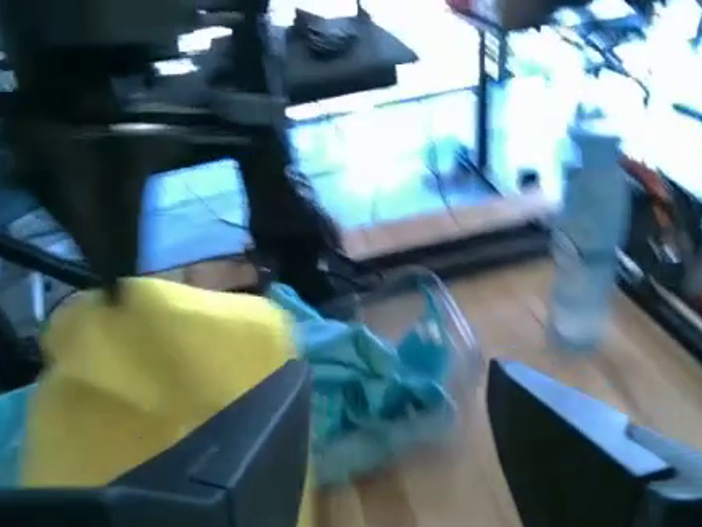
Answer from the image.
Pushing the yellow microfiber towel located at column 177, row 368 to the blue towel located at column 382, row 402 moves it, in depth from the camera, farther
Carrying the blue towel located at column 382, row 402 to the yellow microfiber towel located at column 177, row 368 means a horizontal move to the left in the frame.
